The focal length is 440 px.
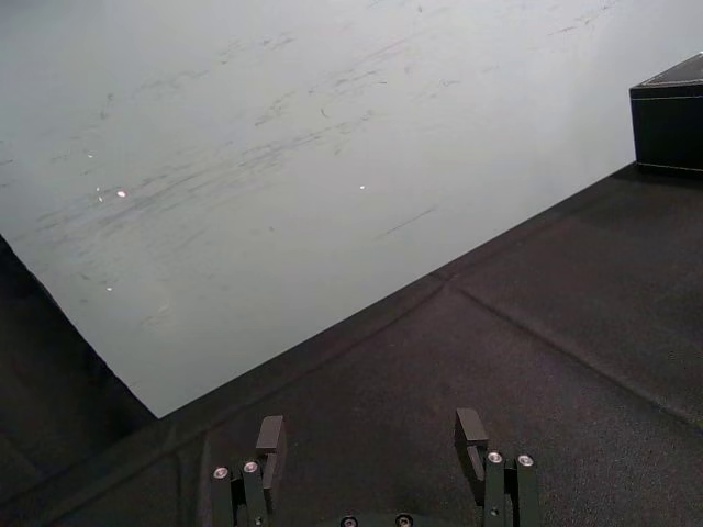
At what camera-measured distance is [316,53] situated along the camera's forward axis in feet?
1.97

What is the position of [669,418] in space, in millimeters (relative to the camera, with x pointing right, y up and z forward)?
(193, -95, 265)

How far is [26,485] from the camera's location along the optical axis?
0.55 metres

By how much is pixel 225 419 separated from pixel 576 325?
1.215 ft

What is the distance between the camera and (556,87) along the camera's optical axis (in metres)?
0.71

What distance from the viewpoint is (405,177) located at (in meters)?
0.68

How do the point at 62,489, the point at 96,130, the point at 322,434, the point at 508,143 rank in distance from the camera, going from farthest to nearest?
the point at 508,143 → the point at 96,130 → the point at 62,489 → the point at 322,434

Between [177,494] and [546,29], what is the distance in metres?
0.79

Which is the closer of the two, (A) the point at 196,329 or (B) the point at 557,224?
(B) the point at 557,224

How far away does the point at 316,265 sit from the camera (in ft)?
2.25

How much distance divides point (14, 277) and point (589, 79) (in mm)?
919

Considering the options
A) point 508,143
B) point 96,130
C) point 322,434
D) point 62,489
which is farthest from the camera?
point 508,143

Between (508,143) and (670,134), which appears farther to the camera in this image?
(508,143)

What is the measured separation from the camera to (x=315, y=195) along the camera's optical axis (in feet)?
2.14

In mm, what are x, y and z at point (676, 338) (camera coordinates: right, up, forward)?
(237, -56, 319)

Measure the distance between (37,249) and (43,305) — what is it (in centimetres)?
7.7

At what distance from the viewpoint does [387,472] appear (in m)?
0.33

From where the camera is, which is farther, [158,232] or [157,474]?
[158,232]

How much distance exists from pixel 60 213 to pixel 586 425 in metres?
0.66

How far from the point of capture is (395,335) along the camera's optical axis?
1.602ft

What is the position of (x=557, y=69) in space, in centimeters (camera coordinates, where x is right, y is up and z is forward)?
(32.9, 31.6, 70.3)

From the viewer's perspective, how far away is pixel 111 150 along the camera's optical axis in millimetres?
585

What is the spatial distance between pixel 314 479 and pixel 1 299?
1.580 feet
